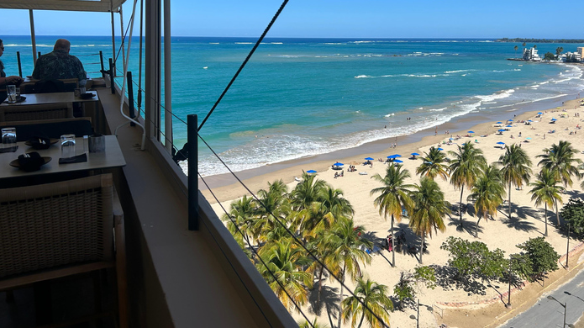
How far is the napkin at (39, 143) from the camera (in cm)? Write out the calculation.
Edge pixels: (27, 142), (50, 142)
Physical size ≈ 13.1 cm
Size in the image = 50 − 27 = 23 px
Focal length ≈ 410 px
Distance from the camera = focal length × physical size / size in the image = 410 × 13.1 / 23 = 233.5 cm
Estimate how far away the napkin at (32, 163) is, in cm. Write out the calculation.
Edge pixels: (17, 161), (44, 161)
Physical size ≈ 12.7 cm
Size in the image = 44 − 17 = 27 px
Distance from the camera = focal length × physical size / size in the image = 410 × 12.7 / 27 = 192.9 cm
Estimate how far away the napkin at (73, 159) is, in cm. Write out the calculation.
Edge pixels: (58, 162), (87, 156)
Physical size ≈ 14.8 cm
Size in the image = √((87 − 58)² + (162 − 156)²) = 30 px
Distance from the camera = focal length × physical size / size in the image = 410 × 14.8 / 30 = 202.3 cm
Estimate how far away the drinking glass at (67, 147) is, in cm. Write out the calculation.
Edge pixels: (67, 134), (68, 157)
Physical size ≈ 12.2 cm
Size in the image = √((68 − 67)² + (157 − 134)²) = 23 px
Distance from the camera = focal length × physical size / size in the image = 410 × 12.2 / 23 = 217.5 cm
